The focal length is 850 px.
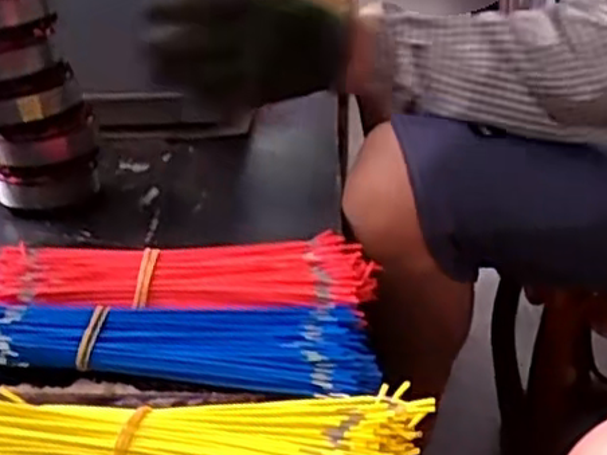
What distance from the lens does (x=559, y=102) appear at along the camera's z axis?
2.276 feet

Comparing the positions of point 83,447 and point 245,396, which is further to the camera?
point 245,396

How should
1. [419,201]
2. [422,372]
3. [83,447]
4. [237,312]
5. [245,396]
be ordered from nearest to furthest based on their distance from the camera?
[83,447] → [245,396] → [237,312] → [419,201] → [422,372]

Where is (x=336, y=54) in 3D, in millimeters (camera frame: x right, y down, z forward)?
(27, -144, 709)

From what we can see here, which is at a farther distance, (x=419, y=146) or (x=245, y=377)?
(x=419, y=146)

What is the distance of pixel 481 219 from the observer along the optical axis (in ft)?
2.29

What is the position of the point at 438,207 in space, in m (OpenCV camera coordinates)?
(0.109, -0.016, 0.688)

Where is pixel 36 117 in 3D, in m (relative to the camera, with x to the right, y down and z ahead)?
(-0.214, -0.088, 0.682)

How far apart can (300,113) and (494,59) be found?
0.749ft

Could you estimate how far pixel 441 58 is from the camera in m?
0.70

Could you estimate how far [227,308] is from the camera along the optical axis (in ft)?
1.75

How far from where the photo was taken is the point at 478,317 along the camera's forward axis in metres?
1.22

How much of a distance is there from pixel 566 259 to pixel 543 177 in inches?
4.45

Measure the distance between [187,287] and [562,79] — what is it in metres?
0.35

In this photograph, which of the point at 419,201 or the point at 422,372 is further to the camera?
the point at 422,372

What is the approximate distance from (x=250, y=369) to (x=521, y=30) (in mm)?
382

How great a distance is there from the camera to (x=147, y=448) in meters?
0.41

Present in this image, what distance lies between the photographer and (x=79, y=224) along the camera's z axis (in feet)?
2.28

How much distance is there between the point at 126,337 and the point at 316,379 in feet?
0.38

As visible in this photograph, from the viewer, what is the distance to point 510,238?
724mm

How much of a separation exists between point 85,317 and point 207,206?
22.0 cm

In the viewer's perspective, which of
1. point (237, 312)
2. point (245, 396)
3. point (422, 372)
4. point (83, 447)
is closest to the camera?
point (83, 447)

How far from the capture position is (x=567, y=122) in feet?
2.31
